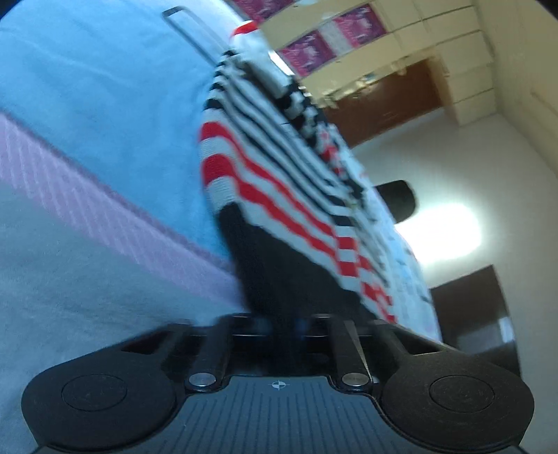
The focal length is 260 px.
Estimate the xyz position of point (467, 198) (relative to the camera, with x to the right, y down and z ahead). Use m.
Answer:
(2.205, -0.528, 2.430)

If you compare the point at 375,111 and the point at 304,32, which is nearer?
the point at 304,32

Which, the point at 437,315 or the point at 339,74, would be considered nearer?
the point at 437,315

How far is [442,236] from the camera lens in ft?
8.23

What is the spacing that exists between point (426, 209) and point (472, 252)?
0.80 m

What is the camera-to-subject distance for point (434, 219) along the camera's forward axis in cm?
265.0

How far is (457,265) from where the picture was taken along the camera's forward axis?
2276mm

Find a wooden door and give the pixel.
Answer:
(383, 101)

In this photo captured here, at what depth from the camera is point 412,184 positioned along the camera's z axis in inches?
118.40

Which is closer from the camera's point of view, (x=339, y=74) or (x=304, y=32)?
(x=304, y=32)

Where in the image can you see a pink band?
[104,216]

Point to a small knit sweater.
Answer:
[279,195]

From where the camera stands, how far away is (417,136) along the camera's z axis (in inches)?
125.99

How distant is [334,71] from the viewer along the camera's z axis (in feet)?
7.71

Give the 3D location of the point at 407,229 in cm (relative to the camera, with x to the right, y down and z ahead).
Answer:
(153.9, -16.8, 284.7)

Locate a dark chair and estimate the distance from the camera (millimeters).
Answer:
(397, 199), 2908 millimeters

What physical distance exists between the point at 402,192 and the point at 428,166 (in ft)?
1.99

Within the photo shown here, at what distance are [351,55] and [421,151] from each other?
65.96 inches

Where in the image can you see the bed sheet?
[87,104]

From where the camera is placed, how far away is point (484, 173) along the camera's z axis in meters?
2.35

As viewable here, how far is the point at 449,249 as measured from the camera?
2398 mm

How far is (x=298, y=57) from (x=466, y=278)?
2.67 m
